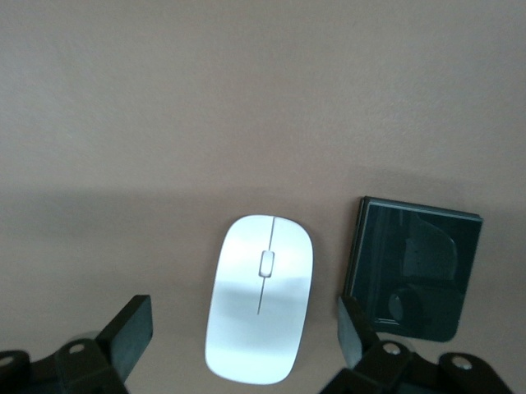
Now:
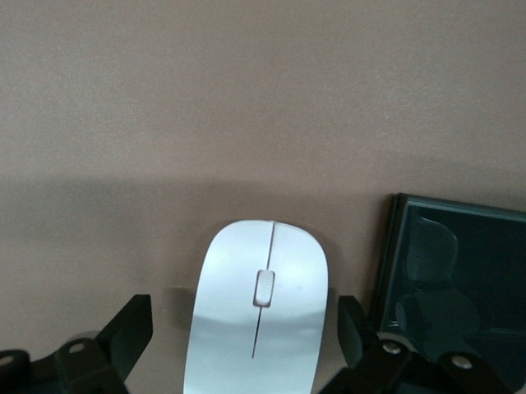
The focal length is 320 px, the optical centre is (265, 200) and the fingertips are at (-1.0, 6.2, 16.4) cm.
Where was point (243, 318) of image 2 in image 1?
[251, 286]
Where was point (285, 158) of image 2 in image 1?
[282, 169]
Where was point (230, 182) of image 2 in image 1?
[241, 187]
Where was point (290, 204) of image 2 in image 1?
[285, 204]
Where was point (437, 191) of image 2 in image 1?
[393, 195]
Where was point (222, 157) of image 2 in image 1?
[235, 168]
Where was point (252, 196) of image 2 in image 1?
[257, 197]
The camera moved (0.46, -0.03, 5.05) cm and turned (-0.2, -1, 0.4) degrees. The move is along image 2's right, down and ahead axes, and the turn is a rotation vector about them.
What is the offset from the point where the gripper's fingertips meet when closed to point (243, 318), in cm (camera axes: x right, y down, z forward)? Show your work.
Same point in image 1: (251, 286)
Lens distortion: small
With the camera's turn undone = (251, 286) rotated by (0.2, 1, -0.4) degrees = (257, 285)
Disparity in y = 285 − 318 = -33 px
Pixels from centre = 285 − 200 = 85 px
Depth = (focal length × move down − pixels from centre × move ahead) ÷ disparity = (320 × (-0.03) − 85 × 5.05) ÷ (-33) = (-9.6 − 429.25) ÷ (-33) = -438.85 ÷ (-33) = 13.3 cm
Right of the camera = (x − centre x) × depth ÷ focal length = (243 − 265) × 13.3 ÷ 320 = -0.9 cm
Down from the camera = (y − centre y) × depth ÷ focal length = (318 − 200) × 13.3 ÷ 320 = 4.9 cm
Offset = (right, down, depth) − fingertips = (-0.9, 4.9, 13.3) − (-1.0, 6.2, 16.4) = (0.1, -1.3, -3.1) cm
If I closed now, would that point be between the fingertips? maybe
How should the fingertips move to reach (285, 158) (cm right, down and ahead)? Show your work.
Same point in image 1: (282, 169)
Lens distortion: small
With the camera's turn undone = (282, 169) rotated by (0.2, 1, -0.4) degrees = (287, 168)
Disparity in y = 168 − 158 = 10 px
Pixels from centre = 168 − 200 = -32 px
Depth = (focal length × move down − pixels from centre × move ahead) ÷ disparity = (320 × (-0.03) − (-32) × 5.05) ÷ 10 = (-9.6 − (-161.6)) ÷ 10 = 152 ÷ 10 = 15.2 cm
Right of the camera = (x − centre x) × depth ÷ focal length = (285 − 265) × 15.2 ÷ 320 = 0.9 cm
Down from the camera = (y − centre y) × depth ÷ focal length = (158 − 200) × 15.2 ÷ 320 = -2.0 cm
Offset = (right, down, depth) − fingertips = (0.9, -2.0, 15.2) − (-1.0, 6.2, 16.4) = (1.9, -8.2, -1.2) cm
If I closed now, would that point be between the fingertips? no
